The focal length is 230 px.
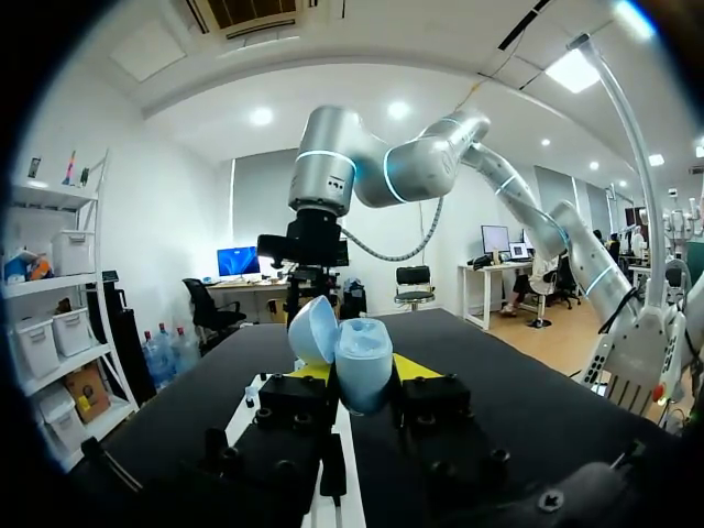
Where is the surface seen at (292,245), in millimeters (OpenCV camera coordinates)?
(-91, -30, 290)

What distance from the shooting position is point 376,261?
2.858m

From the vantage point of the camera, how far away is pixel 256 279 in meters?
2.377

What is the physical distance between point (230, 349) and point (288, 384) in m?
0.521

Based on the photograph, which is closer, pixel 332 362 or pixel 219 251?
pixel 332 362

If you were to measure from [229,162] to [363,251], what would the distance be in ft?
7.812

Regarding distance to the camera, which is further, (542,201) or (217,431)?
(542,201)

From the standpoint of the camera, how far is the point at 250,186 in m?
2.762

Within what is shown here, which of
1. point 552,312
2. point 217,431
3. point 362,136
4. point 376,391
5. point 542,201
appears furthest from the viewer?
point 542,201

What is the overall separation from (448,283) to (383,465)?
2.911 m

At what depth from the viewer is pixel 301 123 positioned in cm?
216.7

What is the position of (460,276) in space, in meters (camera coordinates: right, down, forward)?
(1.282, 0.104, 2.864)

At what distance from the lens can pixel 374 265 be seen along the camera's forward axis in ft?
9.362

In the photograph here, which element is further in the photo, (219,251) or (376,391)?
(219,251)

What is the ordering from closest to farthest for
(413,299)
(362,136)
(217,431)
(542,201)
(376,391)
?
(376,391)
(217,431)
(362,136)
(413,299)
(542,201)

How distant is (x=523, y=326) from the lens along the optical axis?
87.12 inches

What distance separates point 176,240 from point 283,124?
1.746 meters

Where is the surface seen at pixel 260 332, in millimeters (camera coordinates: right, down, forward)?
(-303, 189, 619)

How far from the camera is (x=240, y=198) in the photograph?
108.54 inches

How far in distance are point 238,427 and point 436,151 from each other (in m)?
0.475

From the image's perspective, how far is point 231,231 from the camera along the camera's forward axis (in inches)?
108.78

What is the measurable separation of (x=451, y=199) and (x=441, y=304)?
1396 mm

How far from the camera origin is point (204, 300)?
1.795 metres
